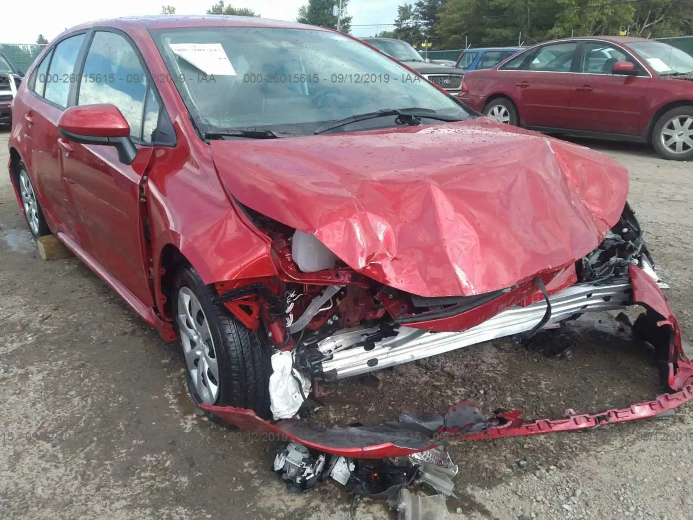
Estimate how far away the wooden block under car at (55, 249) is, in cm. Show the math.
Edges: (40, 256), (68, 250)
Real size ≈ 22.5 cm
Size in the image = √((68 − 40)² + (256 − 250)²) = 29 px
Focal length ≈ 580 px
Distance from the camera = focal length × real size / size in the image = 580 × 22.5 / 29 = 450.0 cm
